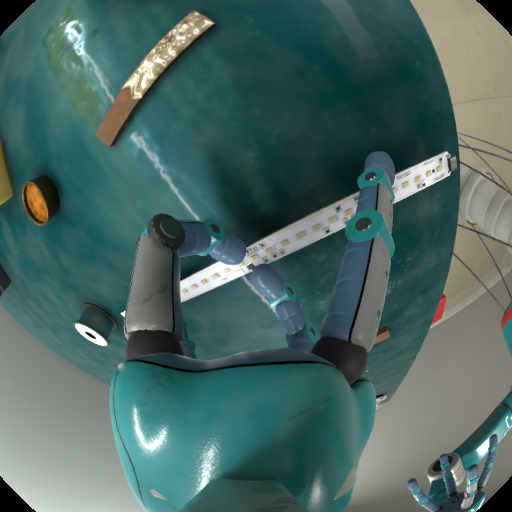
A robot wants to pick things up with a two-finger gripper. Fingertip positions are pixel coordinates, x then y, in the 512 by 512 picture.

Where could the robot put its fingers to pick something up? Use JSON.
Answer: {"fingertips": [[32, 164], [58, 228]]}

